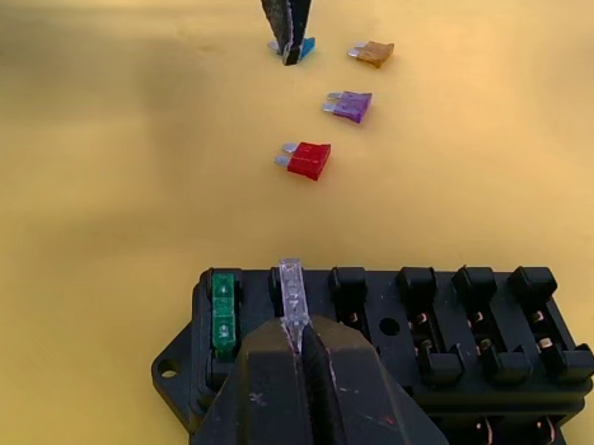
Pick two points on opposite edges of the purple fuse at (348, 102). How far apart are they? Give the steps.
Actual size: about 2.1 cm
Edges: (327, 95), (368, 110)
Size in pixels = sqrt((368 - 327)^2 + (110 - 95)^2) = 44 px
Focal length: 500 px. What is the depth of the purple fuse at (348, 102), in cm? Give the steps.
Depth = focal length * actual size / size in pixels = 500 * 2.1 / 44 = 23.9 cm
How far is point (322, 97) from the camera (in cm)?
23.1
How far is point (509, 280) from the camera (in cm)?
13.6
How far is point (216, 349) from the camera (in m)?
0.114
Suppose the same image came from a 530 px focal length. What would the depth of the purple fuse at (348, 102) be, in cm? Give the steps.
Depth = focal length * actual size / size in pixels = 530 * 2.1 / 44 = 25.3 cm
